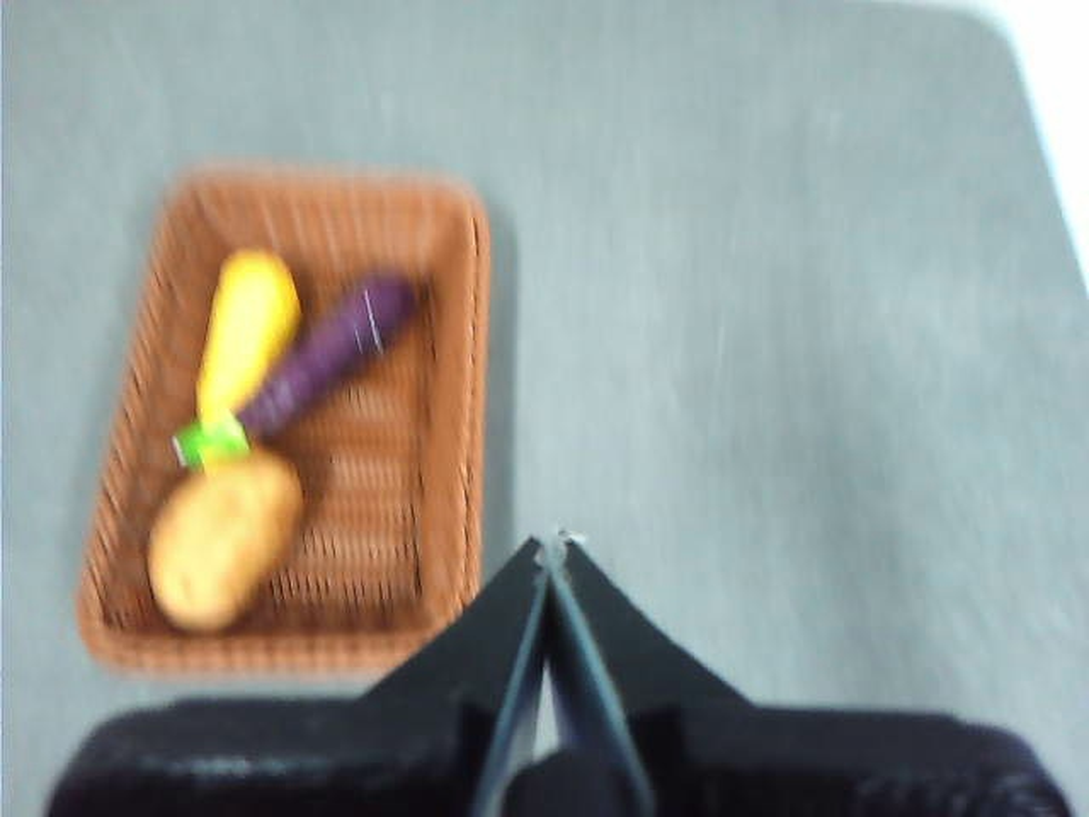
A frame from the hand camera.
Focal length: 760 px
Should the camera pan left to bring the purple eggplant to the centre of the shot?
yes

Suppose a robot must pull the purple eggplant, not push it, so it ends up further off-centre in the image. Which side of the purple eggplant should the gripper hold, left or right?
left

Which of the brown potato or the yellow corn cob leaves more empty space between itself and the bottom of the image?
the yellow corn cob

